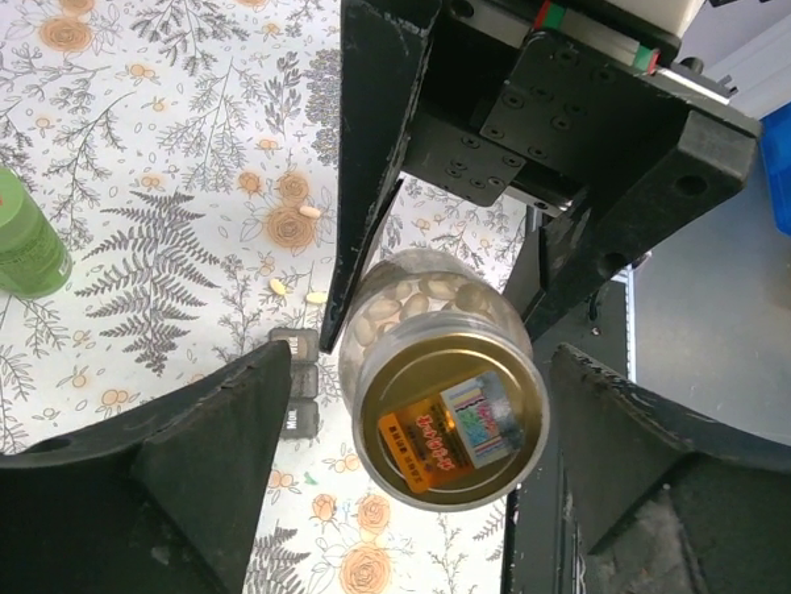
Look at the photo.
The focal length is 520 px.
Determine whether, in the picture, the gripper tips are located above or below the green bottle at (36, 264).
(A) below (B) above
(A) below
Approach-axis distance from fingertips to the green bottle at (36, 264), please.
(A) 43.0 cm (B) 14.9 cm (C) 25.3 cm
(B) 14.9 cm
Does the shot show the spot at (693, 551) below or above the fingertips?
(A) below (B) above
(A) below
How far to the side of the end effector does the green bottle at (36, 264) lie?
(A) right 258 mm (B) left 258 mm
(B) left 258 mm
